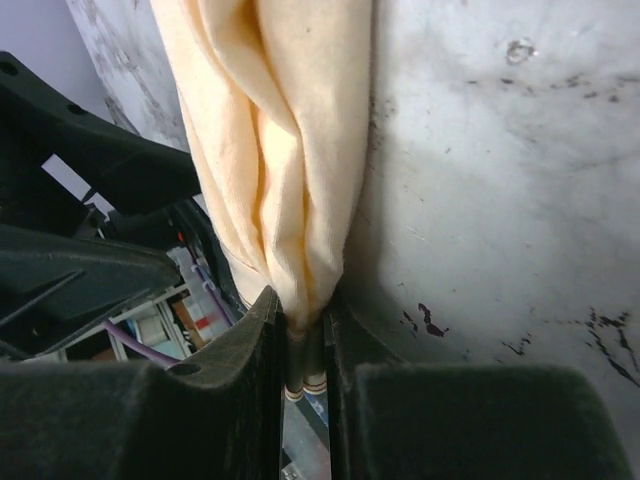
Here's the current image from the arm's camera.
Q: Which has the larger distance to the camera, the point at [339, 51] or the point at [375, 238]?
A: From the camera's viewpoint, the farther of the point at [339, 51] and the point at [375, 238] is the point at [375, 238].
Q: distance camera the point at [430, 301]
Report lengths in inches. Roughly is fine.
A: The distance between the lens and the point at [430, 301] is 4 in.
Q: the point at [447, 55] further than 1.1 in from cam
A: Yep
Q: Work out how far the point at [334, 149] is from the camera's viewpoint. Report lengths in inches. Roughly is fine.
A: From where the picture was taken, the point at [334, 149] is about 3 in away.
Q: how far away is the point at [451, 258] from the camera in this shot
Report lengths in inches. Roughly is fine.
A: The camera is separated from the point at [451, 258] by 3 in.
